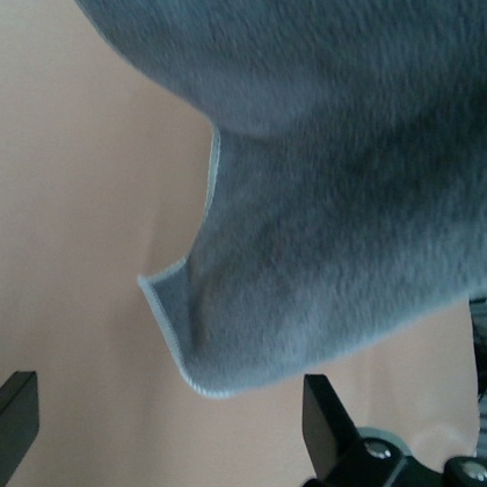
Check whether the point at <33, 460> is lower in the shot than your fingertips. Yes.
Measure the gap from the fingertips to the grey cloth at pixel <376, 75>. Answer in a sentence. Measured from the fingertips, the grey cloth at pixel <376, 75> is 12.4 cm away.
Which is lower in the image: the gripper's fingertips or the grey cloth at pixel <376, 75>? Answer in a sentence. In the image, the gripper's fingertips appear lower than the grey cloth at pixel <376, 75>.
